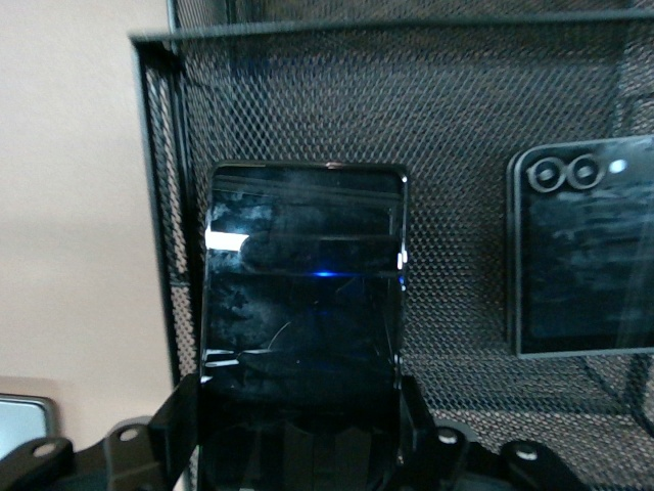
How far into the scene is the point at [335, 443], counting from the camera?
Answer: 133 millimeters
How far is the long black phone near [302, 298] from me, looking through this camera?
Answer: 137 millimeters
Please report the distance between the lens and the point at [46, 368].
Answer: 336 millimeters
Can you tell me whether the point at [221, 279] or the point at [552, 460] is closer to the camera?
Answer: The point at [552, 460]
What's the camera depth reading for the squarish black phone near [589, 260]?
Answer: 147 millimeters
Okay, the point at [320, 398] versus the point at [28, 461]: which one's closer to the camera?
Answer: The point at [28, 461]
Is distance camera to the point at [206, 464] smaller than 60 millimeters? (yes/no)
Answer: No
